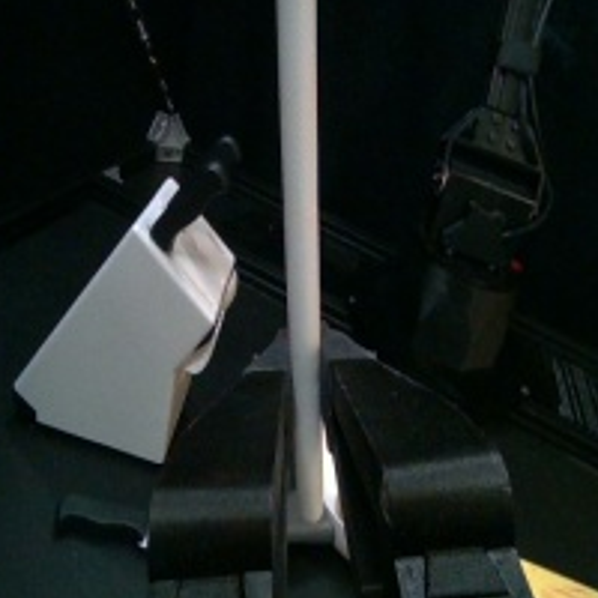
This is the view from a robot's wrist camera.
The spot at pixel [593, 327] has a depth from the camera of 71.0 centimetres.
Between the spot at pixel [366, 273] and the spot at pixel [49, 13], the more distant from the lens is the spot at pixel [366, 273].
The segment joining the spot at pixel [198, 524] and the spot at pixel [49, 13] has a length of 52.3 centimetres.
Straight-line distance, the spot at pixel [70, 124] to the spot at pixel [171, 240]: 32.4 centimetres.
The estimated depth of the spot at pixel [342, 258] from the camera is 66.9 centimetres.
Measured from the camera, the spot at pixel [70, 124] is 53.9 centimetres away.
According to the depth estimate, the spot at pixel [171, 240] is 30.5 centimetres from the camera.
